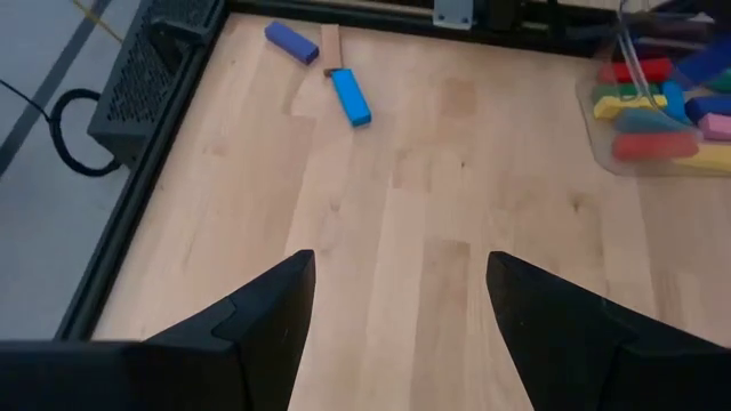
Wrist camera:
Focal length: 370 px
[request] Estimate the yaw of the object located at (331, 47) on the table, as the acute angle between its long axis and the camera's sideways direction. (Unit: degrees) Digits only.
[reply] 84
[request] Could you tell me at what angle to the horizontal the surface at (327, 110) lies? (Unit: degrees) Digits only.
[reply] 0
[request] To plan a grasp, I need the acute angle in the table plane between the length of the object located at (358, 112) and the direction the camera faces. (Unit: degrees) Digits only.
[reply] 23
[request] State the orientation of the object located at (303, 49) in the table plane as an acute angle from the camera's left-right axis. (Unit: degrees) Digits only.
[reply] 39
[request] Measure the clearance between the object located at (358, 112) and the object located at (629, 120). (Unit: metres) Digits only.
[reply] 0.294
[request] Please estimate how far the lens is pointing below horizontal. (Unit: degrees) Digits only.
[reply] 67
